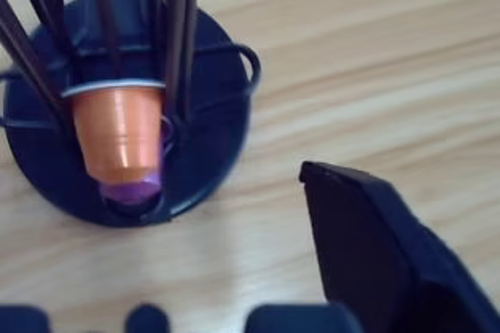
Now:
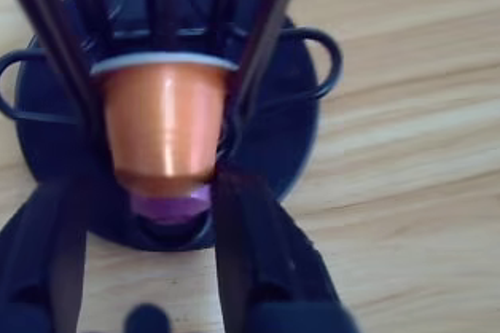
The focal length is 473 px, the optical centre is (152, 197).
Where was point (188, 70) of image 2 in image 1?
[131, 91]
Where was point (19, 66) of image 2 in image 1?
[6, 83]
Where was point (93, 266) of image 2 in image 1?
[75, 244]
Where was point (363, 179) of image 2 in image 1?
[291, 160]
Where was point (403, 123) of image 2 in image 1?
[322, 113]
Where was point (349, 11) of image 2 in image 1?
[276, 22]
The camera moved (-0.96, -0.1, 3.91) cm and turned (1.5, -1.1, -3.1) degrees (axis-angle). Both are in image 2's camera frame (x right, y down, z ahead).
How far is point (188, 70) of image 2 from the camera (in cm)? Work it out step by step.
Match in image 1: (131, 91)
Lens distortion: small
With the camera's turn undone = (131, 91) rotated by (-1.5, 1.1, 3.1) degrees = (146, 103)
Shift in x = 146 - 188 = -42 px
Pixels from centre = 146 - 152 = -6 px
Depth = (focal length * move right - pixels from centre * move ahead) / shift = (473 * (-0.96) - (-6) * 3.91) / (-42) = (-454.08 - (-23.46)) / (-42) = -430.62 / (-42) = 10.3 cm
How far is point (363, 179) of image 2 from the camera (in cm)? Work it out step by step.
Match in image 1: (291, 160)
Lens distortion: small
With the camera's turn undone = (291, 160) rotated by (-1.5, 1.1, 3.1) degrees = (302, 180)
Shift in x = 302 - 363 = -61 px
Pixels from centre = 302 - 152 = 150 px
Depth = (focal length * move right - pixels from centre * move ahead) / shift = (473 * (-0.96) - 150 * 3.91) / (-61) = (-454.08 - 586.5) / (-61) = -1040.58 / (-61) = 17.1 cm
